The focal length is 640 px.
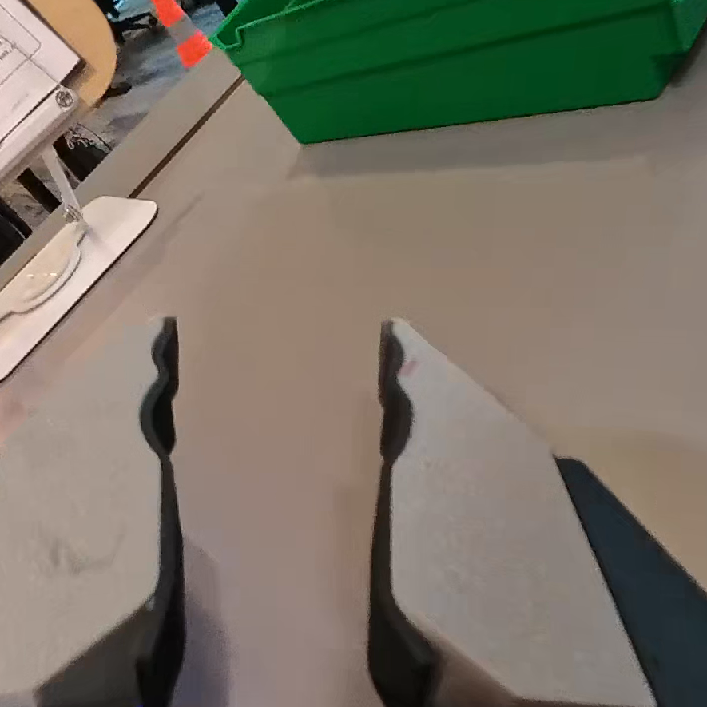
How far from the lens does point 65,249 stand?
1.964 feet

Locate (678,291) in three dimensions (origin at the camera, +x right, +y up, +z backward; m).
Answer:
(0.121, 0.023, -0.263)

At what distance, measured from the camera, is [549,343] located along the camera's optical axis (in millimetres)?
275

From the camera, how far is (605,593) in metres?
0.076

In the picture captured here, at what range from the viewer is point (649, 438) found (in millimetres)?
229

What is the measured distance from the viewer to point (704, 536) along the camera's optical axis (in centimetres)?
20.2

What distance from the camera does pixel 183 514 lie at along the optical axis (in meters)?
0.306

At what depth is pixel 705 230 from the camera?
277 millimetres

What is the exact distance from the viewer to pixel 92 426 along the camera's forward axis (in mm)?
93

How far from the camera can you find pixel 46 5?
0.469 meters
